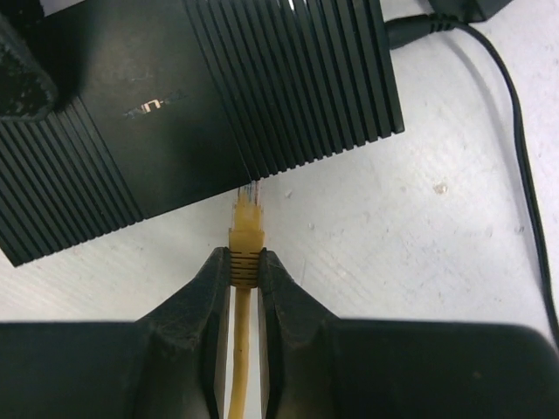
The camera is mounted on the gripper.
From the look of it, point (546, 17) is 14 centimetres from the camera.
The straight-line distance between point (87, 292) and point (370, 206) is 13 centimetres.
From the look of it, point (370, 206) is 16 centimetres from the camera.
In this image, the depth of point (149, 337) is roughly 4 centimetres.
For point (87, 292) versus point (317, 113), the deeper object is point (87, 292).
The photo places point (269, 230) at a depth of 16 centimetres.
